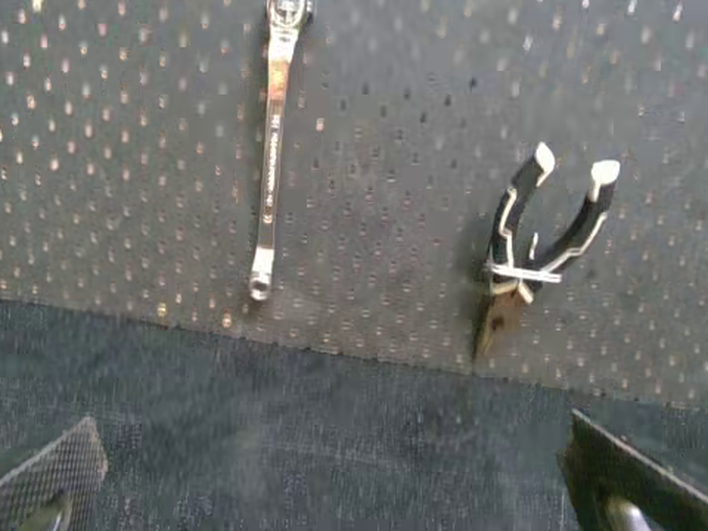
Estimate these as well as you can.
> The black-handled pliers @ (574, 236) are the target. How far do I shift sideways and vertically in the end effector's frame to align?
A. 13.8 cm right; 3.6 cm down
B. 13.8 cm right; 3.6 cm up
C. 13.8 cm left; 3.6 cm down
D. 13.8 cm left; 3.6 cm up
A
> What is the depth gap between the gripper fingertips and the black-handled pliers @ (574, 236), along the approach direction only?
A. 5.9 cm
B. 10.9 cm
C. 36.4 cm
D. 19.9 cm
D
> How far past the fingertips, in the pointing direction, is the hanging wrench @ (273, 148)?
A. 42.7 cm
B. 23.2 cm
B
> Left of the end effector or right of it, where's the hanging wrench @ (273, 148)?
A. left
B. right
A
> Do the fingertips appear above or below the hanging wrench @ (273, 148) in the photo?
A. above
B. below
B
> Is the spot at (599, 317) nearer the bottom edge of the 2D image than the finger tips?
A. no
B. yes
A
